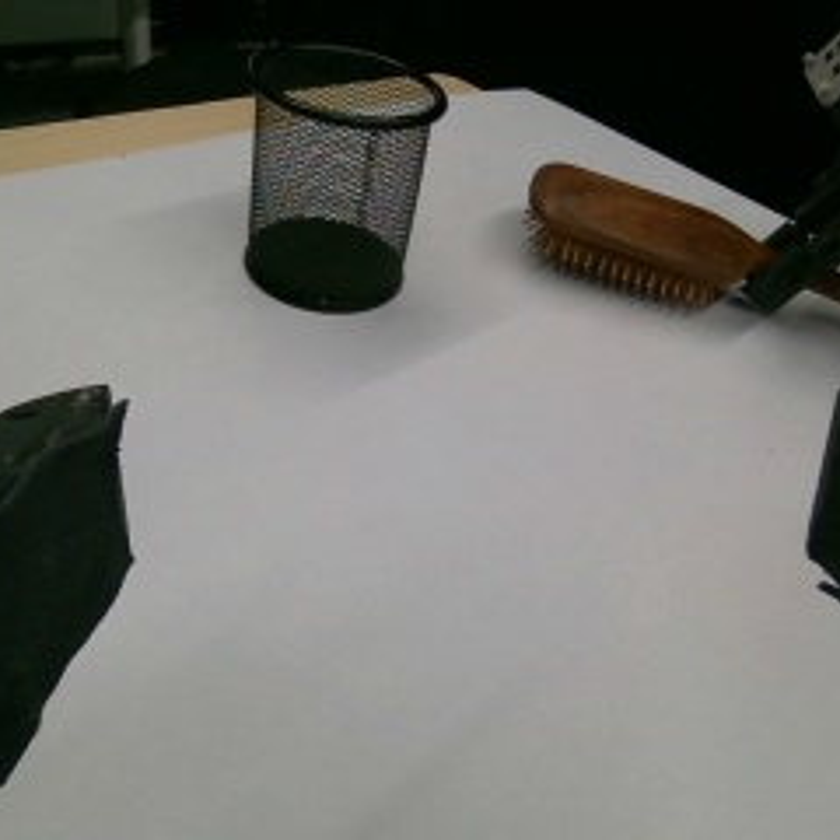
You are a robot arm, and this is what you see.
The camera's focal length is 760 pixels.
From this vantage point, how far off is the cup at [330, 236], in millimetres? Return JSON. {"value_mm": 346}
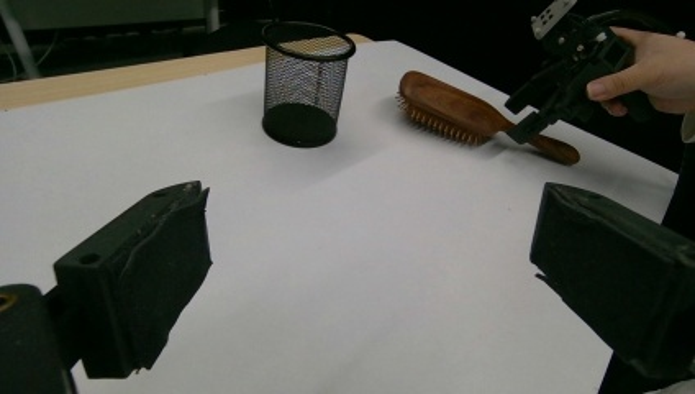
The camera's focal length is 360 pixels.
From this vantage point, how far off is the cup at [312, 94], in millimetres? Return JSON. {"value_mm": 333}
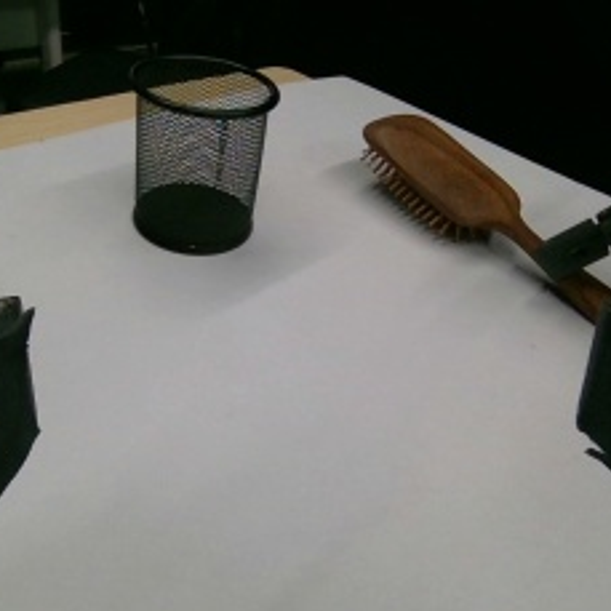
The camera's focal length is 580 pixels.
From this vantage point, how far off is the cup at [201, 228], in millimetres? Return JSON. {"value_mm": 368}
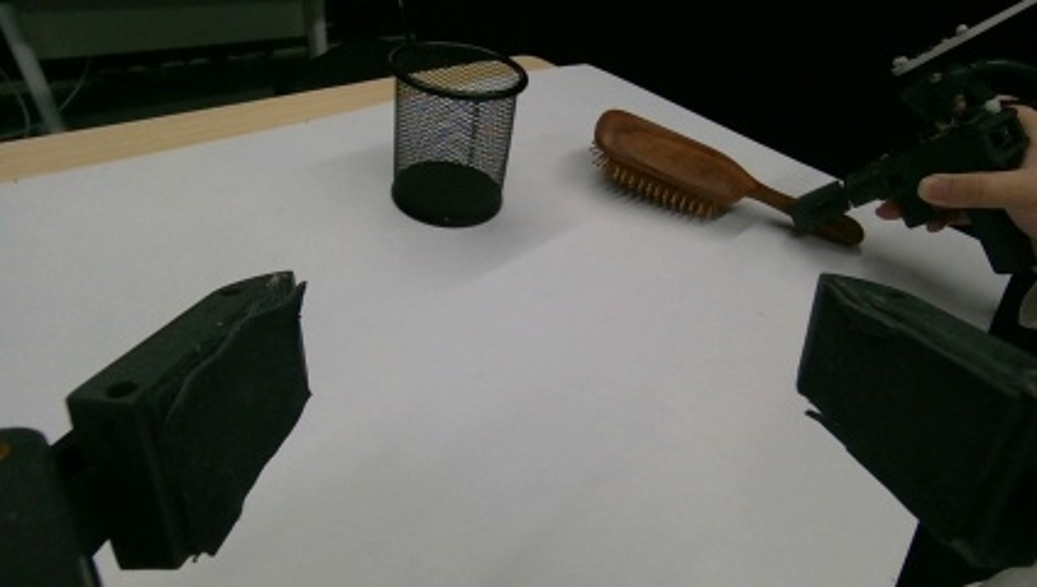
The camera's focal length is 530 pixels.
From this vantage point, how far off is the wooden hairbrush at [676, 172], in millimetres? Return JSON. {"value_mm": 417}
